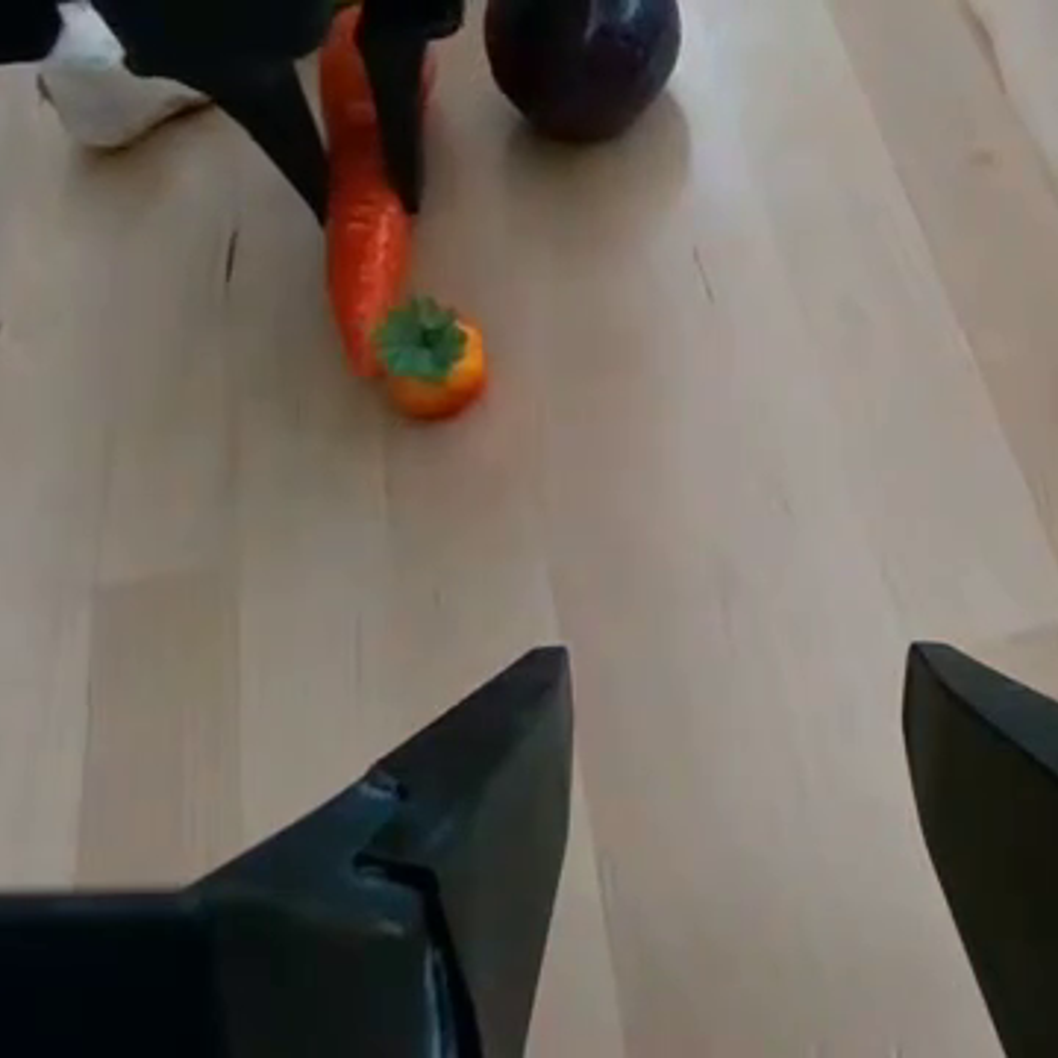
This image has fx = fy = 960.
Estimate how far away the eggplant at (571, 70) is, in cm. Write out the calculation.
Actual size ≈ 6.3 cm
Edges: (492, 70), (671, 70)
Size in pixels = 671 − 492 = 179 px
Distance = focal length × actual size ÷ size in pixels = 960 × 6.3 ÷ 179 = 33.8 cm
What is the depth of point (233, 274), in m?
0.35
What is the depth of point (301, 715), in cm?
27.1
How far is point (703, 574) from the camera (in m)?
0.28
